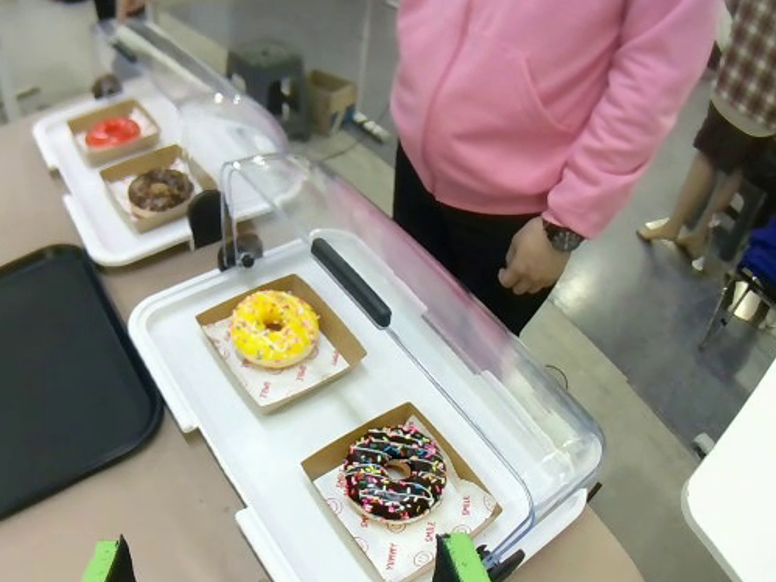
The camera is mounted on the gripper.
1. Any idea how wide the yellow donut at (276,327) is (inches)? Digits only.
3.5
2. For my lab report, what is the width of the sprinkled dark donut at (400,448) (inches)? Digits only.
3.6
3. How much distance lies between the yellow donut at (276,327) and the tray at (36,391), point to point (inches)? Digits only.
10.9
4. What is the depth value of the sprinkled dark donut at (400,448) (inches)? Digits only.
19.8
